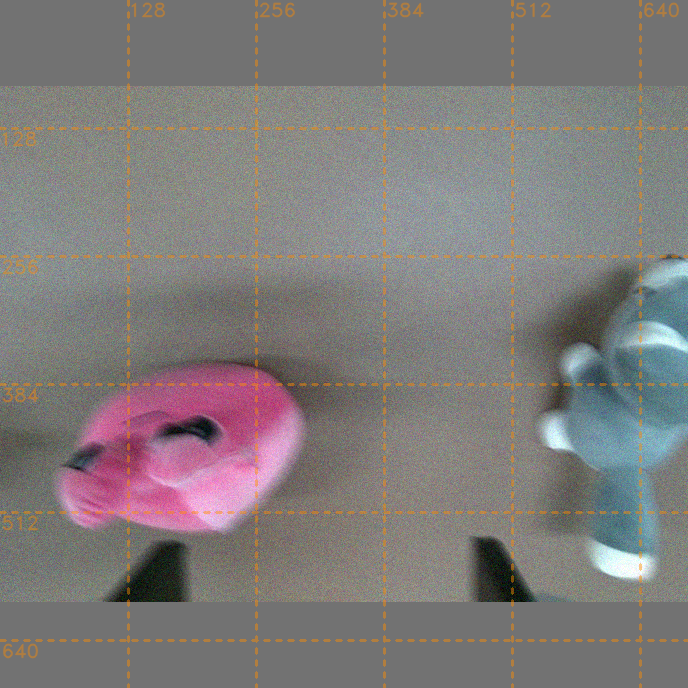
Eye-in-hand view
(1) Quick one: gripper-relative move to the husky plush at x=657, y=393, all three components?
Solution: Should be 23.1cm to the right, 1.9cm up and 19.7cm forward.
